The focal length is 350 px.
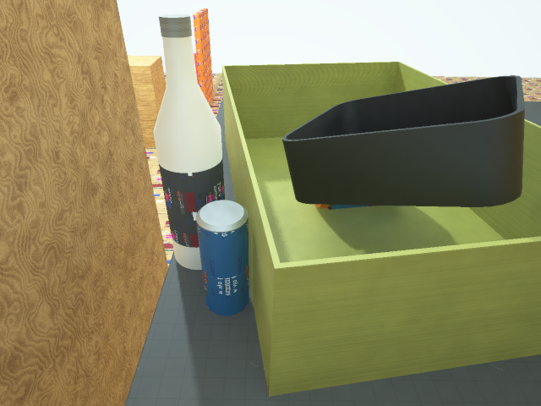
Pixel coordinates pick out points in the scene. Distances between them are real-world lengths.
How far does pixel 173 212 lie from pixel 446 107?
41.2 cm

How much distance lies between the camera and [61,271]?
696 mm

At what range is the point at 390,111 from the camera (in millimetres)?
549

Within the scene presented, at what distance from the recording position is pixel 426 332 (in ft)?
1.035

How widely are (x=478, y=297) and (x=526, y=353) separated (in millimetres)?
142

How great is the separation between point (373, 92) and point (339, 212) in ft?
1.246

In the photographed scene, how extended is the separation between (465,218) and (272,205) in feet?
1.044

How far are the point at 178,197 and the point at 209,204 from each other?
6.0 cm

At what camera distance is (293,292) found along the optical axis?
0.831 feet

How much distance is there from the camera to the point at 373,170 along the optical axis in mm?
366

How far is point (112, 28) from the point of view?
0.925 metres

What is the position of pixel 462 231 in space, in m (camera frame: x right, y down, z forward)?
(0.301, 0.044, 0.549)

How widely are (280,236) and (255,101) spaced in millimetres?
376

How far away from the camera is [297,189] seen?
0.434 m

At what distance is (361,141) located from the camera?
0.359 m

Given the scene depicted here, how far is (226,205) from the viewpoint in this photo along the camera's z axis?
36.1 cm

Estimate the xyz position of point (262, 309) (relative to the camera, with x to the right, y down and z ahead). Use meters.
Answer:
(-0.008, 0.101, 0.327)

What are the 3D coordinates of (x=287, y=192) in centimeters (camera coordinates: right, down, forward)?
(3.1, -1.9, 63.0)
